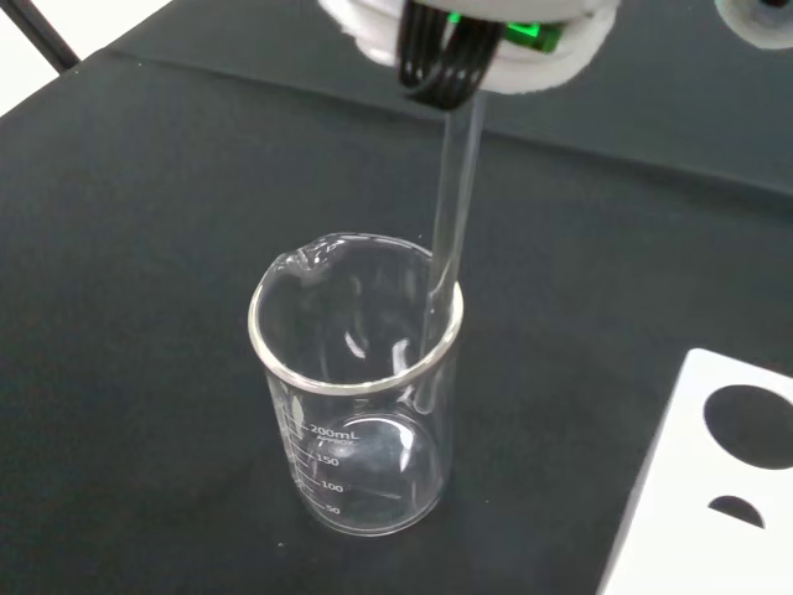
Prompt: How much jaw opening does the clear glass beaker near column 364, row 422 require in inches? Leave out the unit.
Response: 2.4

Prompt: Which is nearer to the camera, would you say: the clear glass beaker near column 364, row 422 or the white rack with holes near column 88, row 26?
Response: clear glass beaker

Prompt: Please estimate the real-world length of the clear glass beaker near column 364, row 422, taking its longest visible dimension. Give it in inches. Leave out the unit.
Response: 4.4

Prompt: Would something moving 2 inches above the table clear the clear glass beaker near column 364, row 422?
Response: No

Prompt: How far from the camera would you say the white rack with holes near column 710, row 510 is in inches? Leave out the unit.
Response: 8.2

